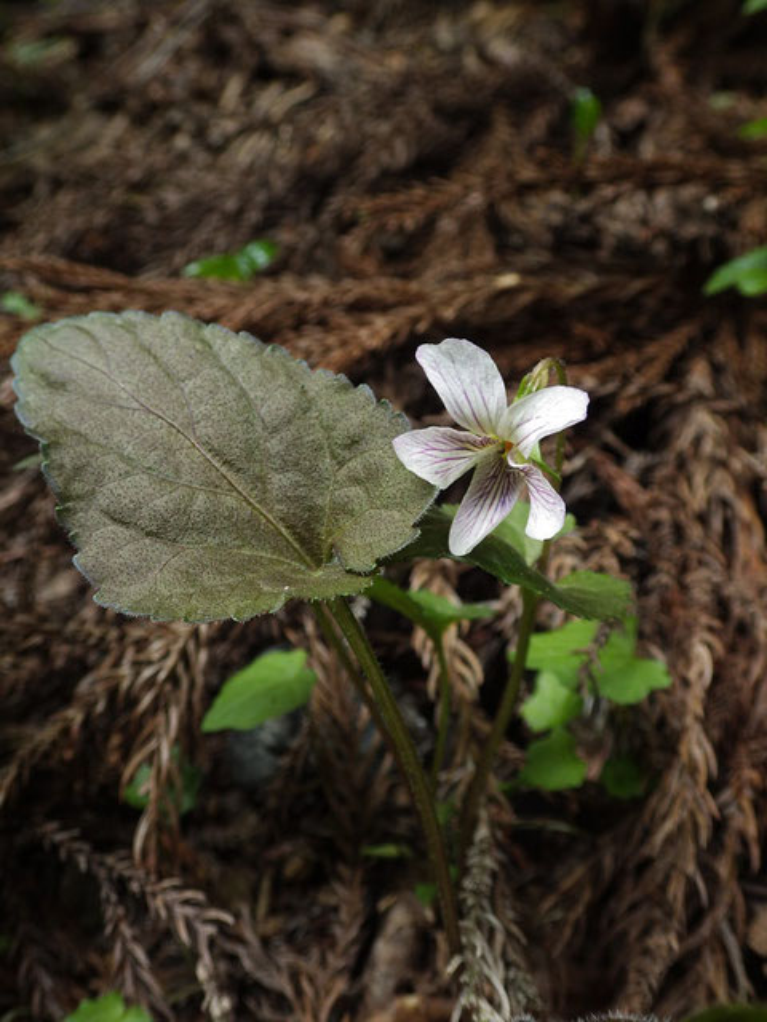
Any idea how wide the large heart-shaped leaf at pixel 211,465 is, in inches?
1.5
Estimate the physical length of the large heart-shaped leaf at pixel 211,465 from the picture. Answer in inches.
2.2
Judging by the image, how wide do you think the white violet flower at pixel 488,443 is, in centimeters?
2.8
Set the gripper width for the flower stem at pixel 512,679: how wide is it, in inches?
0.1
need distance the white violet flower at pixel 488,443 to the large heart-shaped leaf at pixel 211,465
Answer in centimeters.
3.7
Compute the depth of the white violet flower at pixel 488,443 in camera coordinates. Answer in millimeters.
168
